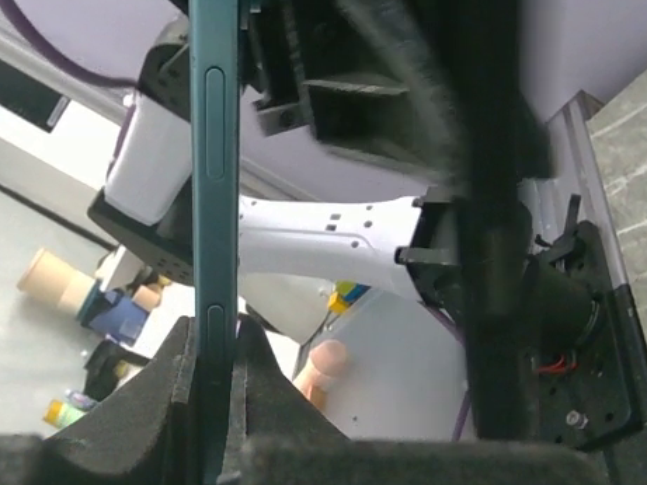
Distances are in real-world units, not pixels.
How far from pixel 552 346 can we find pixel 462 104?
1.158 feet

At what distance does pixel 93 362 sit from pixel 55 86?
219.8 cm

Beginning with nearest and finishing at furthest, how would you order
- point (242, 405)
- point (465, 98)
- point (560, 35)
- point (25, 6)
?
1. point (242, 405)
2. point (465, 98)
3. point (560, 35)
4. point (25, 6)

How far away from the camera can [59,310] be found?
2907mm

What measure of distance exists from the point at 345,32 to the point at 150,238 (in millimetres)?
353

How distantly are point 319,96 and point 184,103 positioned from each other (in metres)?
0.16

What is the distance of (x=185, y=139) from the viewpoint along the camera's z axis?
38.6 cm

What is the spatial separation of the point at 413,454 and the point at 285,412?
0.181 feet

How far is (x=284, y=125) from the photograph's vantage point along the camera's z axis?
0.22 metres

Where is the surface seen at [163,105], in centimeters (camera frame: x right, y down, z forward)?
(-9.7, -8.3, 36.1)

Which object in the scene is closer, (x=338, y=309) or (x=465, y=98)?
(x=465, y=98)

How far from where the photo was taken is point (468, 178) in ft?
0.50

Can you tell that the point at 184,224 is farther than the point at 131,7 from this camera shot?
No

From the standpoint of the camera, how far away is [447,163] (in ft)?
0.54

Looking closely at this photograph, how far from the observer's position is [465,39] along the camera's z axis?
152 mm

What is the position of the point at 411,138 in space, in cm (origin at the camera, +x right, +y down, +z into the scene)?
(2.5, -3.0, 18.2)

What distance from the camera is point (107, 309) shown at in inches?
112.62

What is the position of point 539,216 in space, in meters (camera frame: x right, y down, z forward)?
(0.206, -0.025, 0.620)

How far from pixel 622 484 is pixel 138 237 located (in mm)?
388

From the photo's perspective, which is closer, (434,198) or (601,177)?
(434,198)

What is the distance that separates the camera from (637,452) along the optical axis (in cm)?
38.6

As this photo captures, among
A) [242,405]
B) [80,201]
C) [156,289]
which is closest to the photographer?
[242,405]

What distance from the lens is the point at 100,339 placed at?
2911 mm
